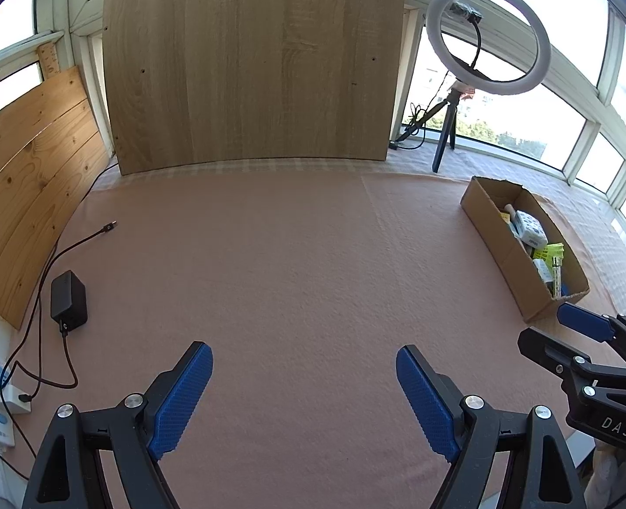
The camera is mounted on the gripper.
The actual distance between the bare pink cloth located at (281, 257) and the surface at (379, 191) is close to 0.22 m.
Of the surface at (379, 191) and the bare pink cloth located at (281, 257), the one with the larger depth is the surface at (379, 191).
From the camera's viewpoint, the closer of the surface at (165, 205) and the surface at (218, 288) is the surface at (218, 288).
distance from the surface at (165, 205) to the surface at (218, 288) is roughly 0.20 m
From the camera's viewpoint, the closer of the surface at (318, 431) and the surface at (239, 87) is the surface at (318, 431).
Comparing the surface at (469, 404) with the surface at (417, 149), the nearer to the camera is the surface at (469, 404).
